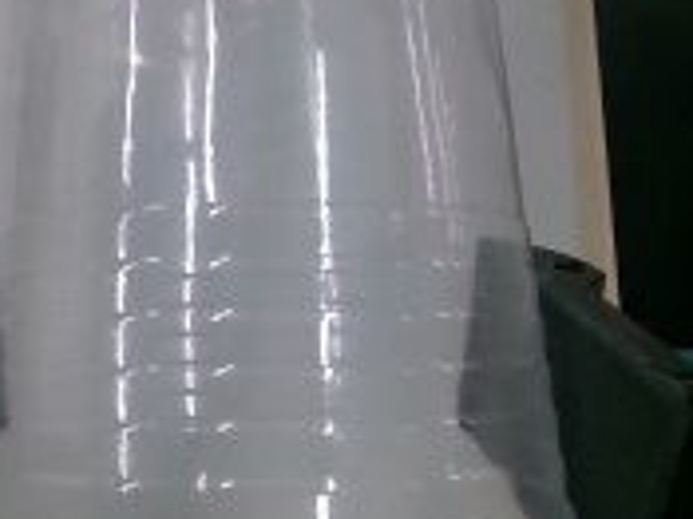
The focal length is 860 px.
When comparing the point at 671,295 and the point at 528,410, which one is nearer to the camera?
the point at 528,410

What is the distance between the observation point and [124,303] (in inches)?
3.13

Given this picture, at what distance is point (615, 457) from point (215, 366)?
1.54 inches

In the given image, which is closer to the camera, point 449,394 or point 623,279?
point 449,394

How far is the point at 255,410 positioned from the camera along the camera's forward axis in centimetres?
7.9

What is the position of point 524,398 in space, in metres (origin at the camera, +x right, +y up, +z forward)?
(0.017, -0.014, 0.092)

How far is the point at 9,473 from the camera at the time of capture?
79 mm

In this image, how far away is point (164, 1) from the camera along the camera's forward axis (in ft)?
0.282

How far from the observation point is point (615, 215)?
0.387 m

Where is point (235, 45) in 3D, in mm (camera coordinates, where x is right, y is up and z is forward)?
(-11, 21, 86)

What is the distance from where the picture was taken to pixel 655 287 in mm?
388

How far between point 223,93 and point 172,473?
0.037m

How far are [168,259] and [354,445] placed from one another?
2.5cm

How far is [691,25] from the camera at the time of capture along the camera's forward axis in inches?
16.34

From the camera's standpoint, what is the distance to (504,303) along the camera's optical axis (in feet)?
0.305

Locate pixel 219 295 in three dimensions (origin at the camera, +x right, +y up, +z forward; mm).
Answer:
(-12, -3, 80)

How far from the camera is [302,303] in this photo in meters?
0.083

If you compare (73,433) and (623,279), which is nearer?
(73,433)

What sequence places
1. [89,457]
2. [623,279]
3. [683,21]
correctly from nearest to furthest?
[89,457], [623,279], [683,21]

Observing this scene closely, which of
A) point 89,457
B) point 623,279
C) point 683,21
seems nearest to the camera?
point 89,457

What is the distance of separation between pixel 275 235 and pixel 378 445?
22mm

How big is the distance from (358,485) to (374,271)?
0.020 m
